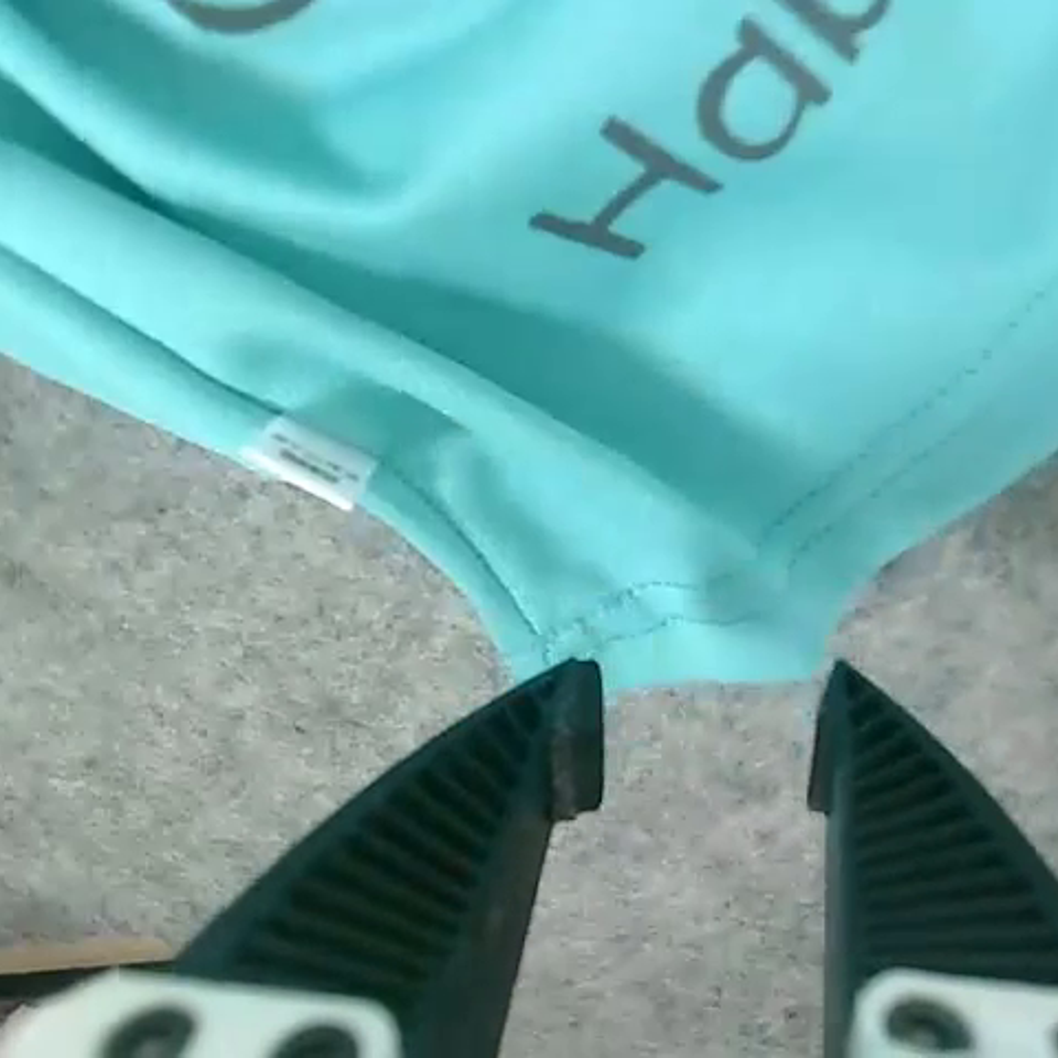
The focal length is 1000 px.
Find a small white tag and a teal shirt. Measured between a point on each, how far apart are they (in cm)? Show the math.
Small white tag: at (303, 457), depth: about 16.1 cm
Teal shirt: at (679, 303), depth: about 15.0 cm
Offset across the image: about 6.4 cm
Depth offset = 16.1 - 15.0 = 1.1 cm
Total distance = sqrt(offset across the image^2 + depth offset^2) = sqrt(6.4^2 + 1.1^2) = 6.5 cm
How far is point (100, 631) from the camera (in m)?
0.193
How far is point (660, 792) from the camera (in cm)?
20.3
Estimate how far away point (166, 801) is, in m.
0.217
